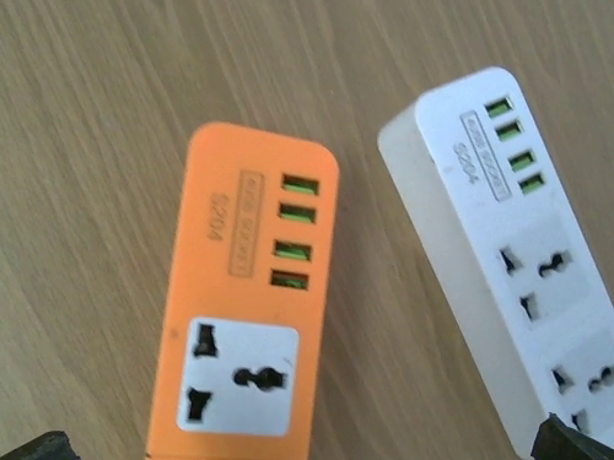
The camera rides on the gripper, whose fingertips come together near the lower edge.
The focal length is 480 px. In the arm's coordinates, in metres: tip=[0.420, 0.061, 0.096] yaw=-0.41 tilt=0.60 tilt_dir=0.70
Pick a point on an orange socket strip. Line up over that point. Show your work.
Orange socket strip: at (237, 368)
Spot straight below the gripper: (258, 413)
Gap right in the picture ≈ -0.006 m
Gap up in the picture ≈ 0.014 m
Picture right, in the arm's axes = (cos(yaw), sin(yaw)) = (cos(-0.41), sin(-0.41)) = (0.917, -0.399)
Picture up, in the arm's axes = (-sin(yaw), cos(yaw)) = (0.399, 0.917)
Move = gap right × picture right + gap up × picture up = -0.006 × (0.917, -0.399) + 0.014 × (0.399, 0.917) = (0.000, 0.015) m
New position = tip + move = (0.420, 0.061) + (0.000, 0.015) = (0.420, 0.076) m
Length of the move = √(0.000² + 0.015²) = 0.015 m
Lined up before the move (within 0.02 m)? 0.015 < 0.02, so yes
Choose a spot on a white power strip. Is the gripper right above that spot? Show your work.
White power strip: at (472, 169)
Spot straight below the gripper: (258, 413)
Gap right in the picture ≈ 0.079 m
Gap up in the picture ≈ 0.082 m
Picture right, in the arm's axes = (cos(yaw), sin(yaw)) = (cos(-0.41), sin(-0.41)) = (0.917, -0.399)
Picture up, in the arm's axes = (-sin(yaw), cos(yaw)) = (0.399, 0.917)
Move = gap right × picture right + gap up × picture up = 0.079 × (0.917, -0.399) + 0.082 × (0.399, 0.917) = (0.105, 0.044) m
New position = tip + move = (0.420, 0.061) + (0.105, 0.044) = (0.525, 0.105) m
Length of the move = √(0.105² + 0.044²) = 0.114 m
Lined up (within 0.02 m)? 0.114 ≥ 0.02, so no
